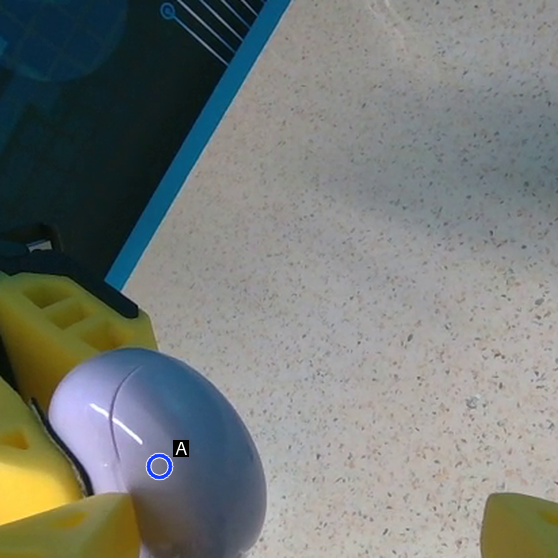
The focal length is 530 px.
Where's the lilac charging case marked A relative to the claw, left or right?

left

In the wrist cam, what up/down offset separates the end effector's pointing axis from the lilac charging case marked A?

up 0.4 inches

